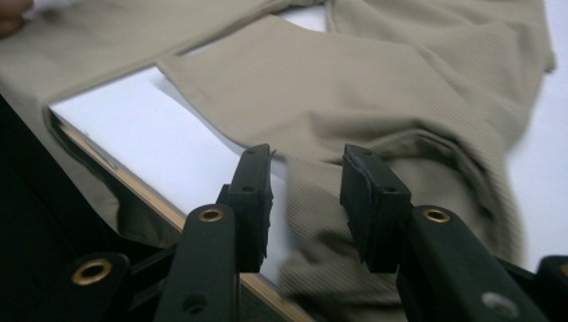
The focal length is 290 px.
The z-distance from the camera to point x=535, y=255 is 93 mm.
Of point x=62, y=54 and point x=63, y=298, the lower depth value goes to point x=63, y=298.
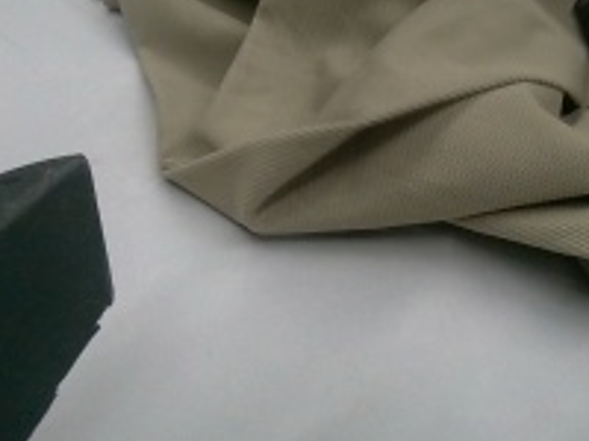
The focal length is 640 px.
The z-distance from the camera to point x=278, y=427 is 130 mm.
